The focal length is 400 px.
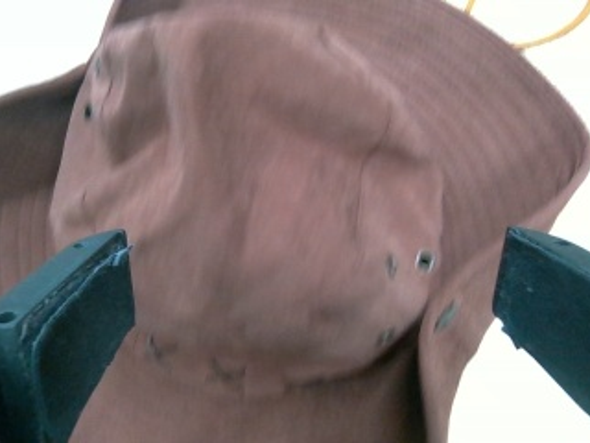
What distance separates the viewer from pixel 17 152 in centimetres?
21.6

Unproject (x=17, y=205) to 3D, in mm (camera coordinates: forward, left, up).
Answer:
(226, 164, 9)

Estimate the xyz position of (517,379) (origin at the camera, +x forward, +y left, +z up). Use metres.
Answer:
(0.213, -0.115, -0.082)

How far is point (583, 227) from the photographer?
242 mm

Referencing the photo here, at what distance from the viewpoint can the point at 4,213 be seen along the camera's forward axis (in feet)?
0.73

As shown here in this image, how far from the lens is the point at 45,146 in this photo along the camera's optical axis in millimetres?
221

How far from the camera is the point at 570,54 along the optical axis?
288mm

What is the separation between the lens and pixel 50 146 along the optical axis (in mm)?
223

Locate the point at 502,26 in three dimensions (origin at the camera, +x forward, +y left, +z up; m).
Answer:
(0.306, -0.154, 0.145)

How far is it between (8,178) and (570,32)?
15.18 inches

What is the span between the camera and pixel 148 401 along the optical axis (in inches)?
7.82

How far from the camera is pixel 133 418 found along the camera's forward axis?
0.20 meters

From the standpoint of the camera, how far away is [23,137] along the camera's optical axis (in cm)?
21.3
